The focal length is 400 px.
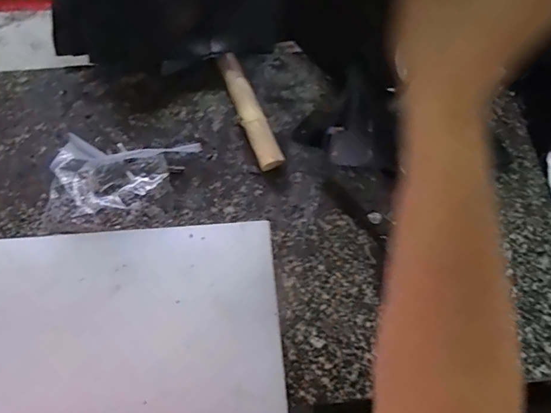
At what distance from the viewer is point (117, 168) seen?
394mm

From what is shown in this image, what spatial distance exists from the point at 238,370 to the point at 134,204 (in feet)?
0.590

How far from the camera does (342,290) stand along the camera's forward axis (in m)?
0.392

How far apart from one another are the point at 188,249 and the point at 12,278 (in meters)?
0.157

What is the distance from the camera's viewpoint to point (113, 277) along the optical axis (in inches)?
13.91

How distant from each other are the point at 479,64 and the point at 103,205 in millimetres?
320

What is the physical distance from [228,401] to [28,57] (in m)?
0.471

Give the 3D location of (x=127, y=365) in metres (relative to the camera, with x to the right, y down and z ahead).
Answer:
(-0.124, 0.134, 0.332)

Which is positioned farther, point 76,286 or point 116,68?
point 116,68

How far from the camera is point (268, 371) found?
33.8 centimetres

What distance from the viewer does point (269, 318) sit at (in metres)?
0.352

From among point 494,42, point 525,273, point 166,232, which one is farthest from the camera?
point 525,273

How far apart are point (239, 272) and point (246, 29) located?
280 millimetres

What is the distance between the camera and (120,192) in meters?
0.378

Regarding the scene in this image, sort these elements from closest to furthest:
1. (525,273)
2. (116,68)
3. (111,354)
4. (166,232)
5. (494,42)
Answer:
(494,42), (111,354), (166,232), (525,273), (116,68)

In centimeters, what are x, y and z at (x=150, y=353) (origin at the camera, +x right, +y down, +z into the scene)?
(-10.7, 12.5, 33.7)

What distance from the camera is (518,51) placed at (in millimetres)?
185

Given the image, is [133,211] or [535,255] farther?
[535,255]

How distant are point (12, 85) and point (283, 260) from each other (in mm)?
367

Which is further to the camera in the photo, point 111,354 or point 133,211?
point 133,211

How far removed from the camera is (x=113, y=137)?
43.0 cm

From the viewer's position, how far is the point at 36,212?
394 mm

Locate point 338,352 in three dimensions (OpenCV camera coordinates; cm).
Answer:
(5.7, 13.4, 37.1)
